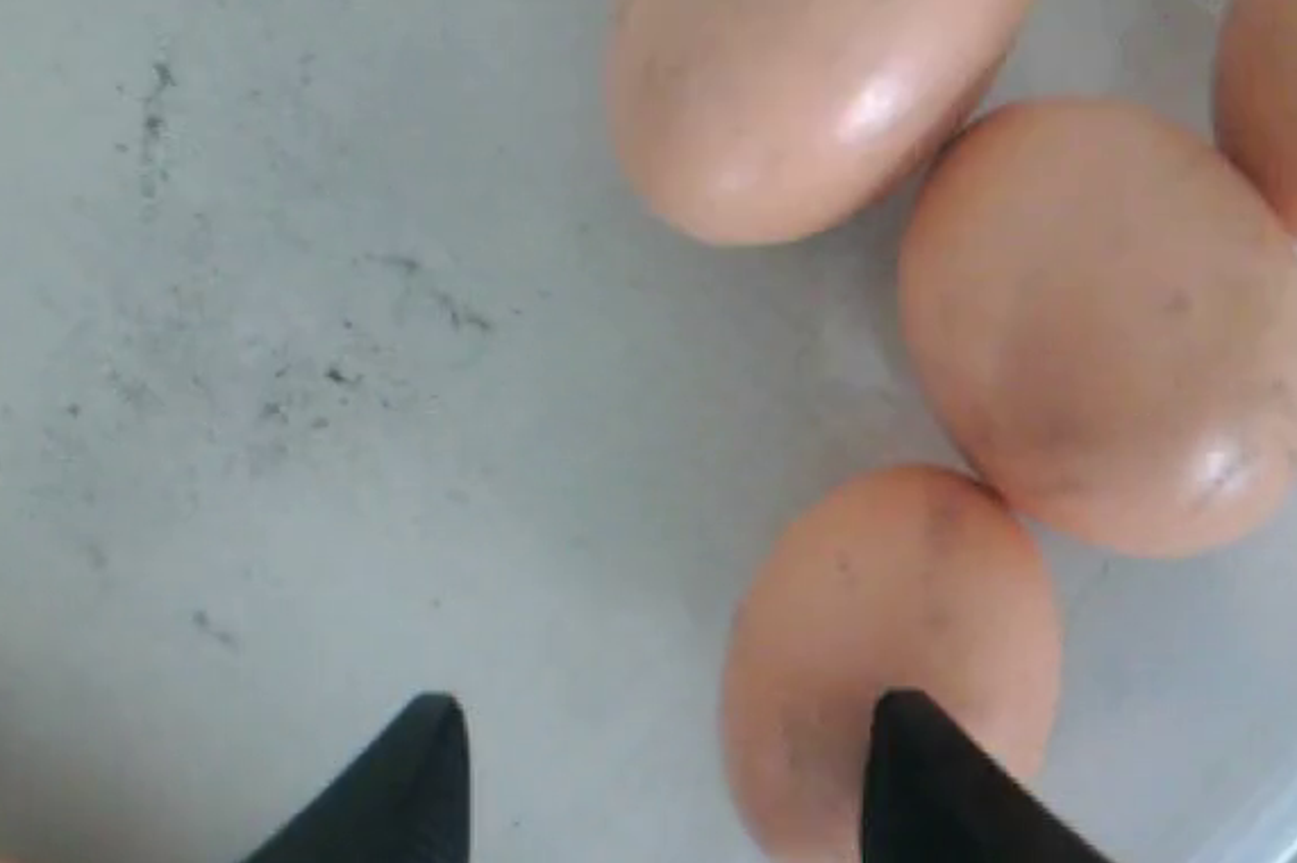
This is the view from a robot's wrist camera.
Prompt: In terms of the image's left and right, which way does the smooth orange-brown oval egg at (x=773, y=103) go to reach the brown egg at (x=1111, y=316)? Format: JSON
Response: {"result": "right"}

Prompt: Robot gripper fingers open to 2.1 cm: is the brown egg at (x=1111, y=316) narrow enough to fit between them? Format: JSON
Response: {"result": false}

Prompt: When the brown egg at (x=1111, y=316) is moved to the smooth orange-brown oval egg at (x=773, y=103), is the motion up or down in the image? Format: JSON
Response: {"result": "up"}

